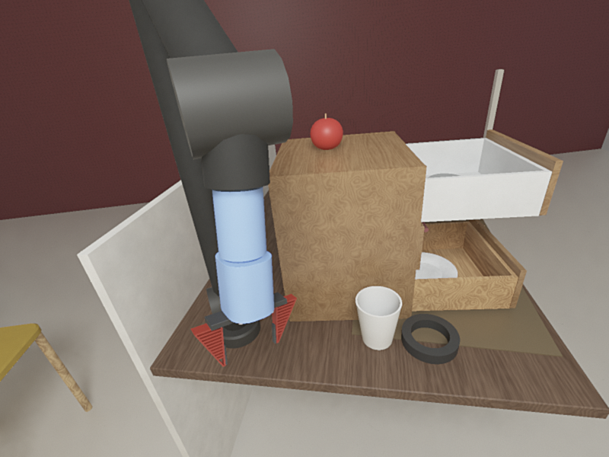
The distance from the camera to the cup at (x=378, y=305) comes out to 68.4 centimeters.
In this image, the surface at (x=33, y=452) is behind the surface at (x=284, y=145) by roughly 37.8 centimeters.
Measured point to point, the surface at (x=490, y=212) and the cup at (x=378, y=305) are 29.2 centimeters apart.
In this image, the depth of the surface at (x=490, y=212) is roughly 60.0 centimeters.
